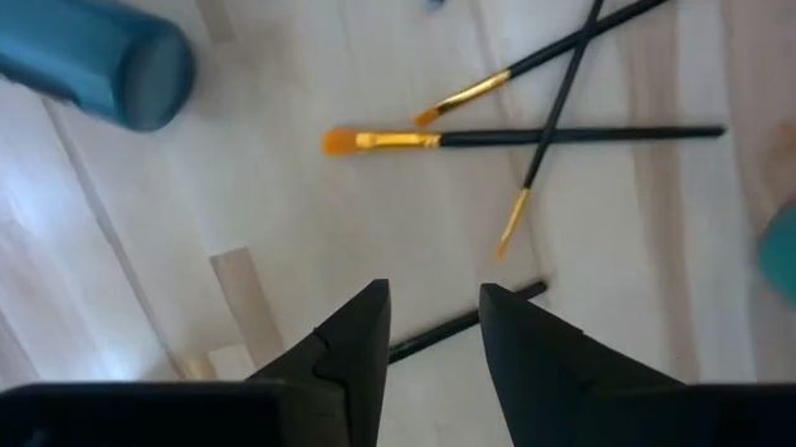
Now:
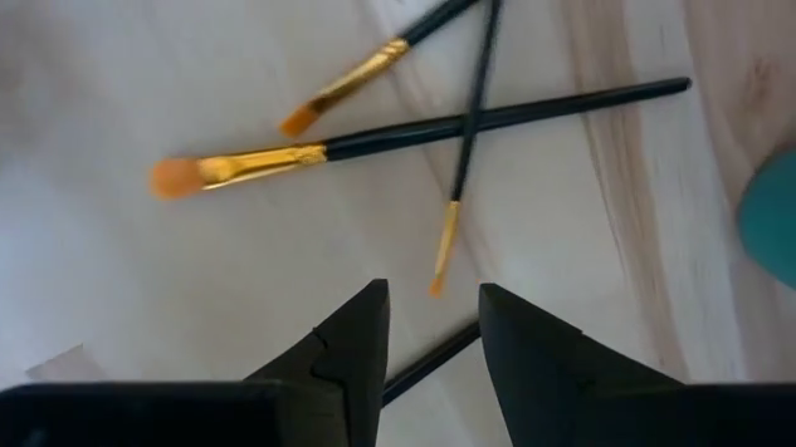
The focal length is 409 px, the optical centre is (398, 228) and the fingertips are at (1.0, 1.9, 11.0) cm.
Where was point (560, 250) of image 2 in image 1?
[601, 243]
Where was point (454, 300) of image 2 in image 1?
[512, 266]
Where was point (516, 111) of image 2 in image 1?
[582, 132]
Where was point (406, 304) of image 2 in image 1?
[474, 262]
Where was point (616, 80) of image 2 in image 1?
[664, 121]
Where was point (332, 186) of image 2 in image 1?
[439, 166]
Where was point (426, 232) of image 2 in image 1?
[499, 209]
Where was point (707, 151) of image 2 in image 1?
[735, 186]
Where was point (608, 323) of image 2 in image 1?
[633, 311]
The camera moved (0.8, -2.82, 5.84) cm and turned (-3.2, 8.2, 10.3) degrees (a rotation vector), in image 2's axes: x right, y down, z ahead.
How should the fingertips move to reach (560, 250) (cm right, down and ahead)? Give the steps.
Same point in image 1: (601, 243)
Lens distortion: small
Without the rotation = (601, 243) rotated by (3.2, -8.2, -10.3) degrees = (530, 191)
Shift in y = 191 - 250 = -59 px
Pixels from centre = 191 - 228 = -37 px
Depth = (focal length × move down - pixels from centre × move ahead) / shift = (409 × (-2.82) - (-37) × 5.84) / (-59) = (-1153.38 - (-216.08)) / (-59) = -937.3 / (-59) = 15.9 cm
Right of the camera = (x - centre x) × depth / focal length = (560 - 398) × 15.9 / 409 = 6.3 cm
Down from the camera = (y - centre y) × depth / focal length = (250 - 228) × 15.9 / 409 = 0.9 cm
Offset = (right, down, depth) - fingertips = (6.3, 0.9, 15.9) - (1.0, 1.9, 11.0) = (5.3, -1.0, 4.9) cm
Would the fingertips close on that exact spot? no
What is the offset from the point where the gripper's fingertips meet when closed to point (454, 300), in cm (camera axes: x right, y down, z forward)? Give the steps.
Same point in image 1: (512, 266)
Lens distortion: small
Without the rotation = (512, 266) rotated by (3.2, -8.2, -10.3) degrees = (454, 227)
Shift in y = 227 - 300 = -73 px
Pixels from centre = 227 - 228 = -1 px
Depth = (focal length × move down - pixels from centre × move ahead) / shift = (409 × (-2.82) - (-1) × 5.84) / (-73) = (-1153.38 - (-5.84)) / (-73) = -1147.54 / (-73) = 15.7 cm
Right of the camera = (x - centre x) × depth / focal length = (454 - 398) × 15.7 / 409 = 2.1 cm
Down from the camera = (y - centre y) × depth / focal length = (300 - 228) × 15.7 / 409 = 2.8 cm
Offset = (right, down, depth) - fingertips = (2.1, 2.8, 15.7) - (1.0, 1.9, 11.0) = (1.1, 0.9, 4.7) cm
Would the fingertips close on that exact spot? no
